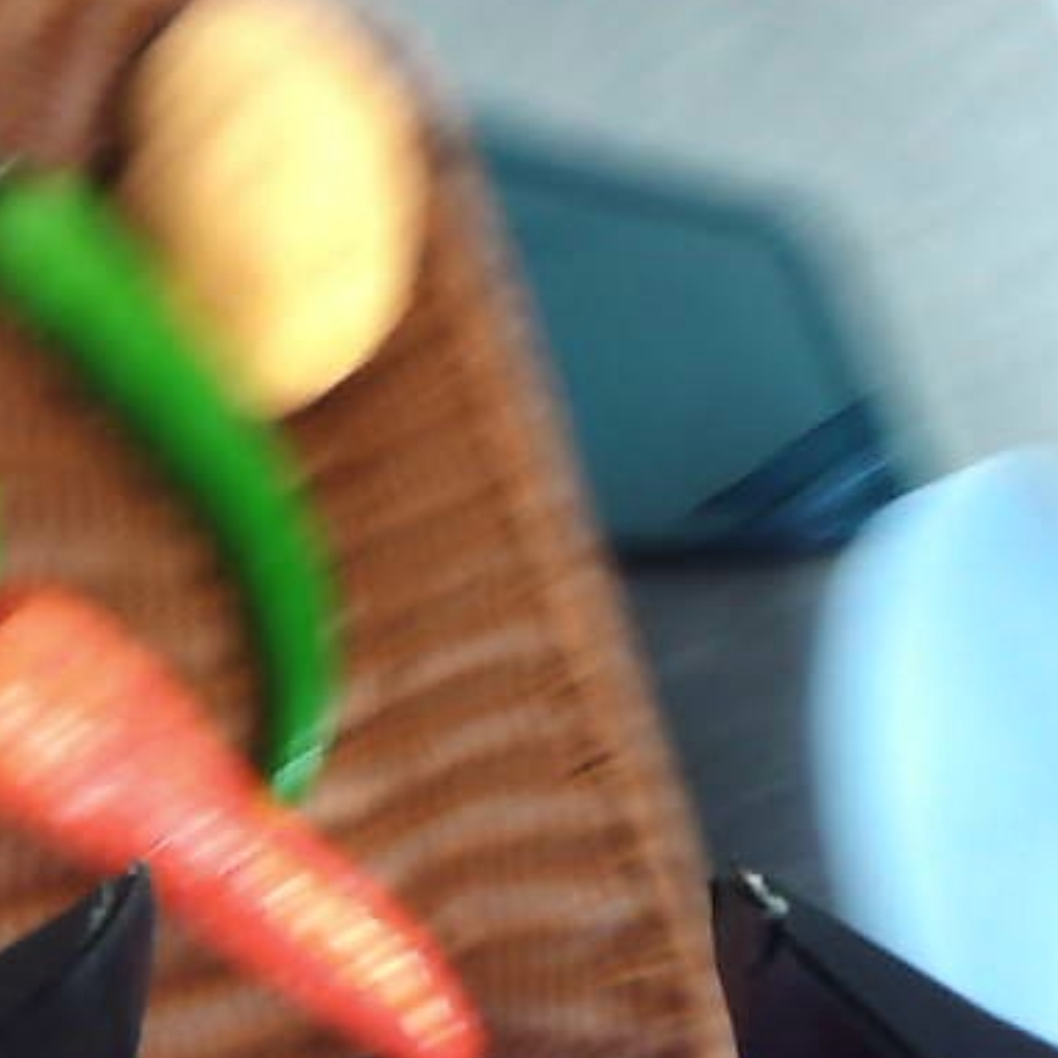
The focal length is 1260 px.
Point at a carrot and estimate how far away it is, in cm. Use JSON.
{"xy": [182, 833], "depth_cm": 24.9}
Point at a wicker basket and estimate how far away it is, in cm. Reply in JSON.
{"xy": [530, 822], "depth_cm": 29.6}
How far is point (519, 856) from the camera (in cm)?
29.8
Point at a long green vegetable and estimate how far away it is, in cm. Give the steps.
Location: (182, 432)
Opposite edges: (26, 173), (333, 713)
Size in pixels = √((333 - 26)² + (713 - 173)²) = 621 px
Physical size ≈ 13.7 cm
Depth = focal length · physical size / size in pixels = 1260 · 13.7 / 621 = 27.8 cm
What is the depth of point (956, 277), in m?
0.618
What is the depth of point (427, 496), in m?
0.314
